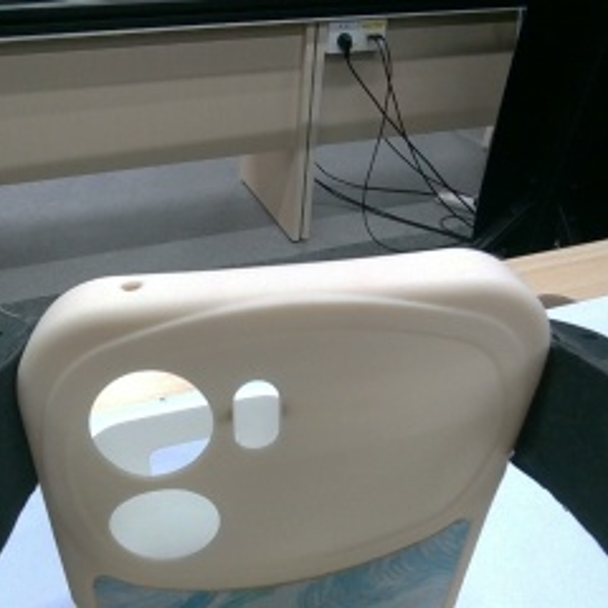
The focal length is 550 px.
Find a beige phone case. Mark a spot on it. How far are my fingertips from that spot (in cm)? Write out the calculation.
Where the fingertips would meet: at (281, 341), depth ≈ 11.4 cm
Beige phone case: at (282, 419), depth ≈ 8.2 cm
Ahead = object depth - fingertip depth = 8.2 - 11.4 = -3.2 cm
Right of the fingertips ≈ -0.2 cm
Down from the fingertips ≈ 1.0 cm
Distance = sqrt(ahead^2 + right^2 + down^2) = sqrt((-3.2)^2 + (-0.2)^2 + 1.0^2) = 3.4 cm
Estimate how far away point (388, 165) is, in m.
2.315
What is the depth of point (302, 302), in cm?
7.5
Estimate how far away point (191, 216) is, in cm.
203.4
